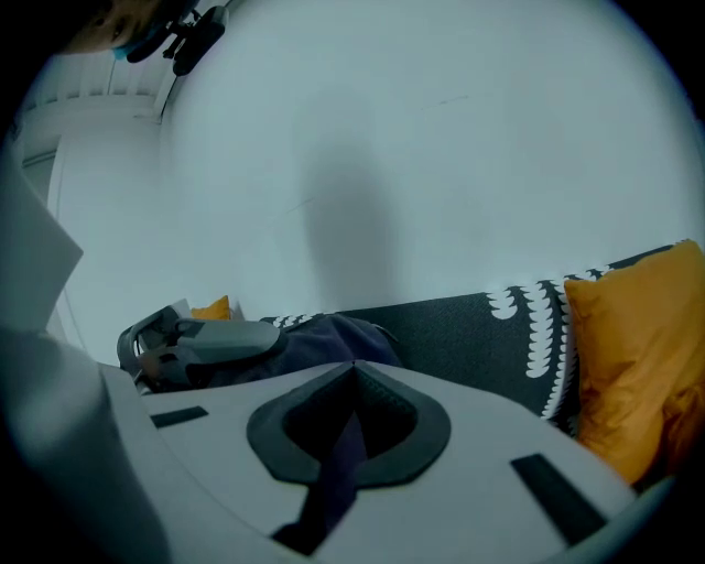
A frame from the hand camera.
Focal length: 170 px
Tell me whether the spot at (405, 212) is closer to the camera than the spot at (303, 394).
[1] Yes
[2] No
2

How far are the spot at (316, 255) and the spot at (303, 394) from each other?
[1] 70 cm
[2] 38 cm
[3] 12 cm
[4] 21 cm
2

How distant is the spot at (320, 314) from the spot at (326, 207)?
[1] 29 cm
[2] 54 cm
1

